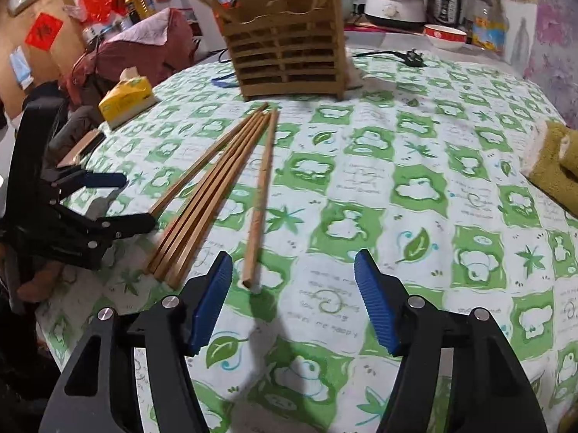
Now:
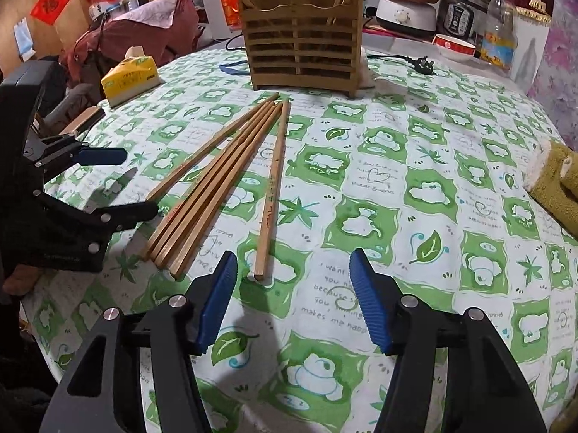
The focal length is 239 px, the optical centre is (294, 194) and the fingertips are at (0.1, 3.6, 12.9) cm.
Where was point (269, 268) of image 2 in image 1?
[257, 275]
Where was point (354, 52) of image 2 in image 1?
[336, 54]
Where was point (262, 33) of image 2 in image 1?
[244, 46]
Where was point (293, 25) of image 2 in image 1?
[272, 34]
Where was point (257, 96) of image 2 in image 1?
[247, 108]
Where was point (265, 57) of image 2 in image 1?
[251, 68]
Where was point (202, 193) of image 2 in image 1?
[196, 206]
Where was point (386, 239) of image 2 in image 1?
[371, 240]
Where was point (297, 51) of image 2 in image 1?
[281, 59]
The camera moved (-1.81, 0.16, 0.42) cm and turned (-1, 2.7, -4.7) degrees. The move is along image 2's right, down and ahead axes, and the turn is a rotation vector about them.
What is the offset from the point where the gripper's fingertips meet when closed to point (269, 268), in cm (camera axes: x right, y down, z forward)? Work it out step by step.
In image 1: (257, 275)
Lens distortion: small
Without the rotation = (257, 275) rotated by (1, -2.7, 4.7) degrees = (239, 267)
Disparity in x = 239 - 269 = -30 px
Pixels from centre = 239 - 294 = -55 px
Depth = (focal length * move right - pixels from centre * move ahead) / disparity = (239 * (-1.81) - (-55) * 0.42) / (-30) = (-432.59 - (-23.1)) / (-30) = -409.49 / (-30) = 13.6 cm
Right of the camera ~ -1.5 cm
Down from the camera ~ 4.5 cm
Offset = (right, down, depth) - fingertips = (-1.5, 4.5, 13.6) - (0.1, 3.6, 12.9) = (-1.6, 0.9, 0.7) cm
If I closed now, would that point be between the fingertips? maybe
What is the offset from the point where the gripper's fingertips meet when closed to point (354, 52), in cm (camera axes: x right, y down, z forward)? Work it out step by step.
In image 1: (336, 54)
Lens distortion: too large to triangulate
Estimated depth ~ 23.0 cm
Right of the camera ~ 6.8 cm
Down from the camera ~ -16.1 cm
Offset = (right, down, depth) - fingertips = (6.8, -16.1, 23.0) - (0.1, 3.6, 12.9) = (6.7, -19.7, 10.1) cm
If I closed now, would that point be between the fingertips? no
